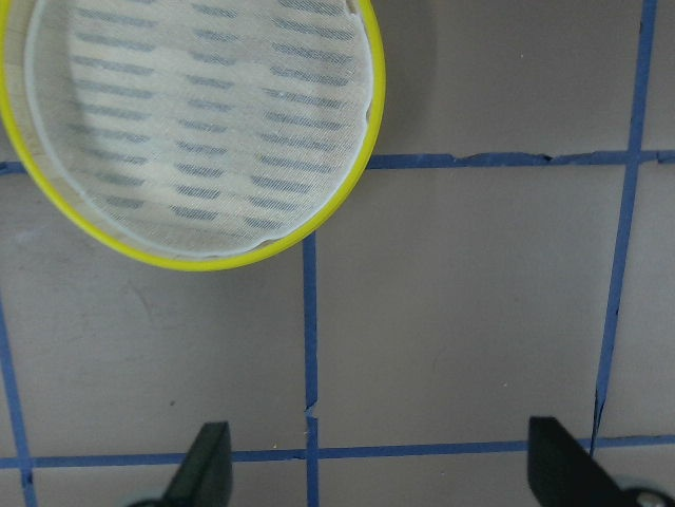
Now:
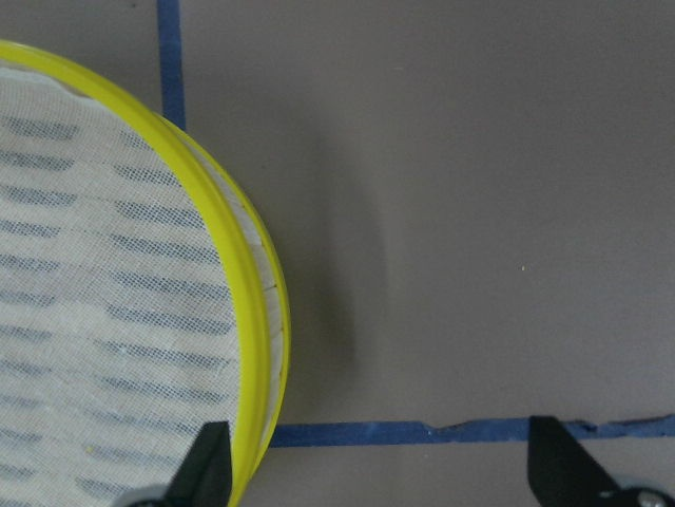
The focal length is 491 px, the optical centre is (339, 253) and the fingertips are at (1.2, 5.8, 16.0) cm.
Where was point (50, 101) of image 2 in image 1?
out of view
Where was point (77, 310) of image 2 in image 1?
[252, 67]
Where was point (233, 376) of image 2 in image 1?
[349, 112]
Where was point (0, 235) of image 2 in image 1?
[200, 14]
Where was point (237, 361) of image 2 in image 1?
[352, 103]
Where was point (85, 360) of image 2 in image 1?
[257, 100]
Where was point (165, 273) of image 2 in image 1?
[308, 44]
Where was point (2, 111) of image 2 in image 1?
out of view
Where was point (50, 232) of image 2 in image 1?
[233, 14]
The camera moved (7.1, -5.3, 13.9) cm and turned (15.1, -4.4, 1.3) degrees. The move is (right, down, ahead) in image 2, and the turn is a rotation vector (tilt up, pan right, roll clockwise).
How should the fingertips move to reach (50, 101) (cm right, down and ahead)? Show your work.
Same point in image 1: out of view, so can't triangulate
Estimated depth ≈ 18.5 cm
Right of the camera = (x - centre x) × depth / focal length = (50 - 339) × 18.5 / 491 = -10.9 cm
Down from the camera = (y - centre y) × depth / focal length = (101 - 253) × 18.5 / 491 = -5.7 cm
Offset = (right, down, depth) - fingertips = (-10.9, -5.7, 18.5) - (1.2, 5.8, 16.0) = (-12.1, -11.5, 2.5) cm
Between the fingers? no
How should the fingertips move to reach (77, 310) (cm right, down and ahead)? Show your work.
Same point in image 1: (252, 67)
Lens distortion: small
Corrected for the turn = (252, 67) rotated by (-15.1, 4.4, -1.3) degrees = (292, 207)
Shift in x = 292 - 77 = 215 px
Pixels from centre = 292 - 339 = -47 px
Depth = (focal length × move right - pixels from centre × move ahead) / shift = (491 × 7.1 - (-47) × 13.9) / 215 = (3486.1 - (-653.3)) / 215 = 4139.4 / 215 = 19.3 cm
Right of the camera = (x - centre x) × depth / focal length = (77 - 339) × 19.3 / 491 = -10.3 cm
Down from the camera = (y - centre y) × depth / focal length = (310 - 253) × 19.3 / 491 = 2.2 cm
Offset = (right, down, depth) - fingertips = (-10.3, 2.2, 19.3) - (1.2, 5.8, 16.0) = (-11.5, -3.6, 3.3) cm
Between the fingers? no
